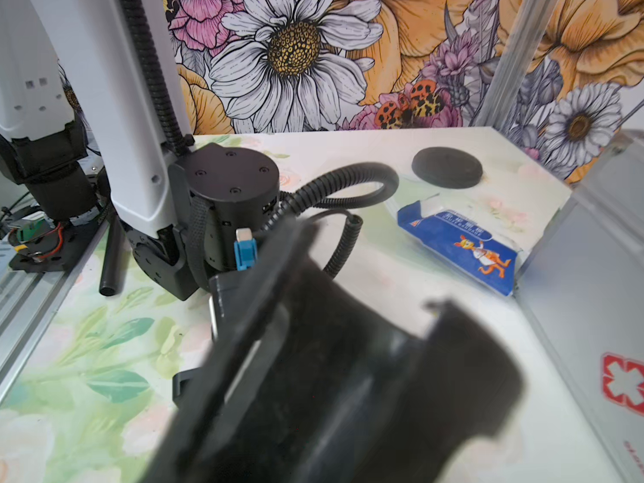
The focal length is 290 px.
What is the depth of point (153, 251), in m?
0.248
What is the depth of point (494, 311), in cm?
30.6
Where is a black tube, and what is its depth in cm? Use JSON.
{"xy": [107, 288], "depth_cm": 30.5}
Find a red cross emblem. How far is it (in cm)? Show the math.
Pixel: (627, 374)
Opposite edges: (626, 407), (628, 358)
Size in pixels = sqrt((628 - 626)^2 + (407 - 358)^2) = 49 px
Real size: about 3.2 cm
Depth = focal length * real size / size in pixels = 290 * 3.2 / 49 = 18.9 cm
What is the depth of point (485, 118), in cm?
65.1
